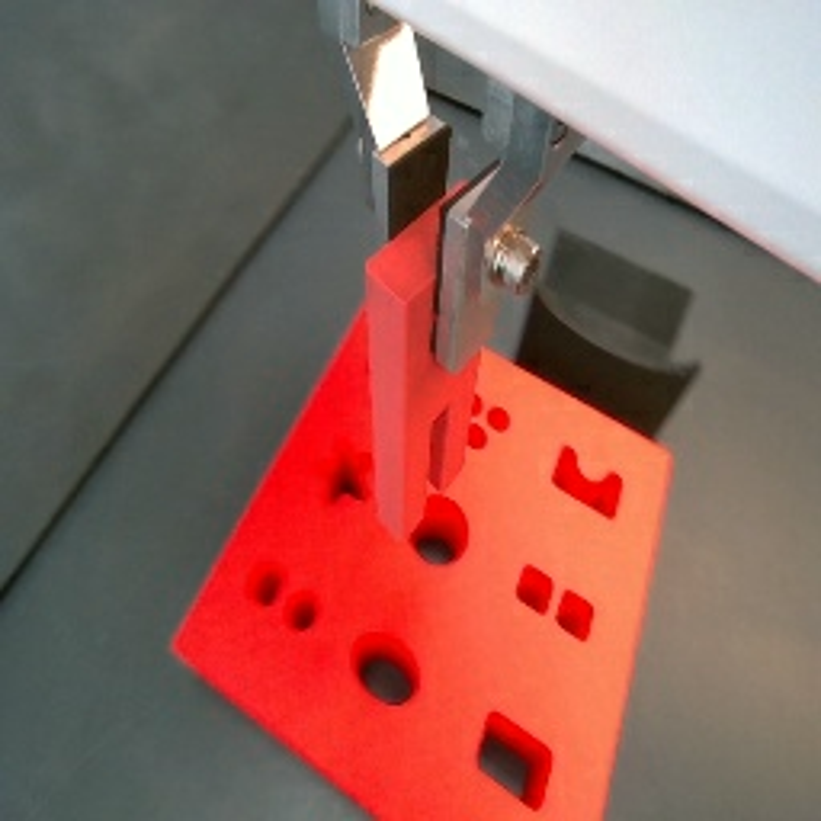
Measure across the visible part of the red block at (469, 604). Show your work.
Real size ≈ 22.5 cm
Opposite edges: (261, 489), (626, 691)
Size in pixels = √((626 - 261)² + (691 - 489)²) = 417 px
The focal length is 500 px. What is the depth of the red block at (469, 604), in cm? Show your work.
Distance from the camera = focal length · real size / size in pixels = 500 · 22.5 / 417 = 27.0 cm
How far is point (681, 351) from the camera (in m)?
0.43
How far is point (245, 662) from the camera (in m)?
0.27
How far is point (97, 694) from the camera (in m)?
0.30
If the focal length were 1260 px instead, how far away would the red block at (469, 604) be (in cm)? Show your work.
Distance from the camera = focal length · real size / size in pixels = 1260 · 22.5 / 417 = 68.0 cm
